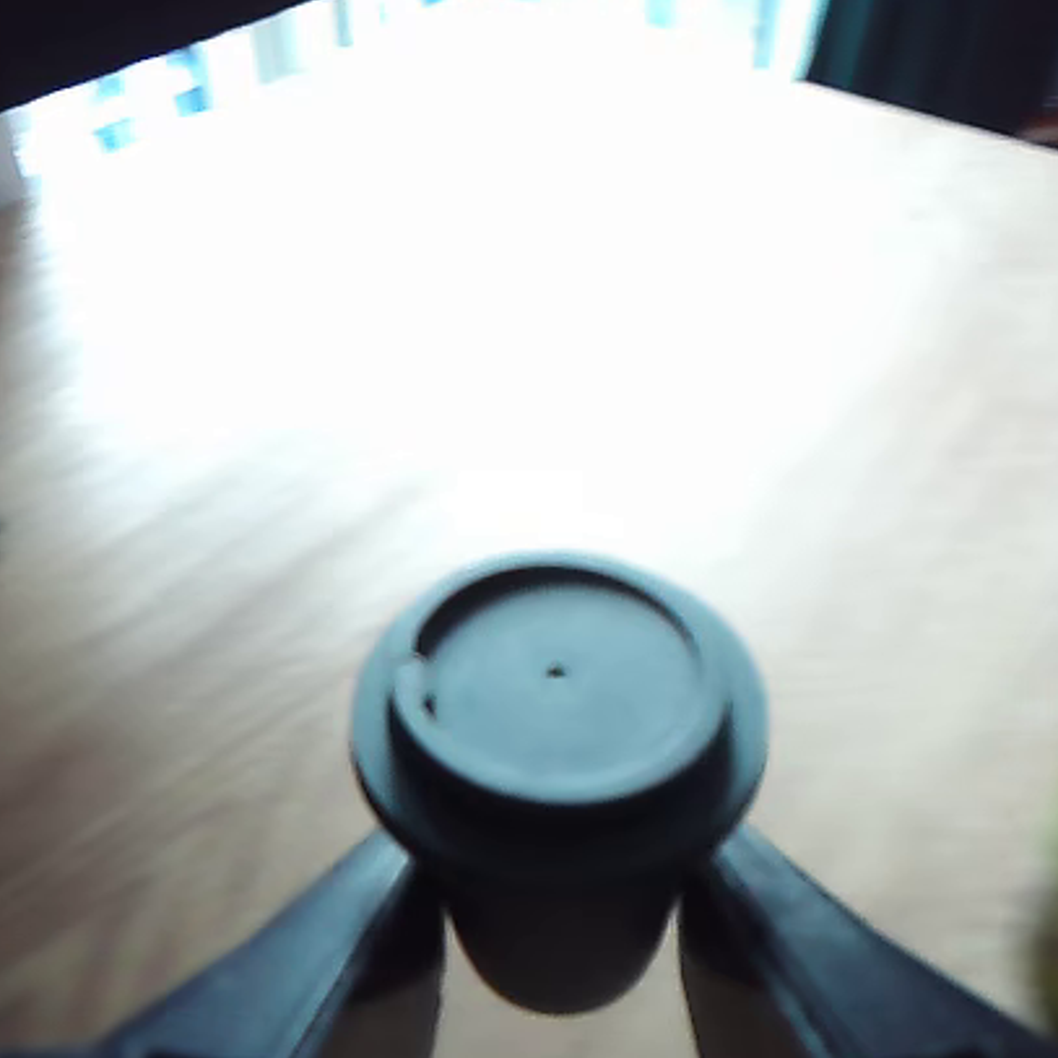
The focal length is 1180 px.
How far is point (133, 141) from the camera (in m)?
0.585
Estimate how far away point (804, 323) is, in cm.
45.1
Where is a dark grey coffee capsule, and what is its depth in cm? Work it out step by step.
Location: (560, 716)
Edge pixels: (372, 652), (701, 861)
Span in the image = sqrt((701 - 372)**2 + (861 - 652)**2) = 390 px
Physical span ~ 3.2 cm
Distance = focal length * physical span / span in the image = 1180 * 3.2 / 390 = 9.7 cm
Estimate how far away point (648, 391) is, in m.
0.425
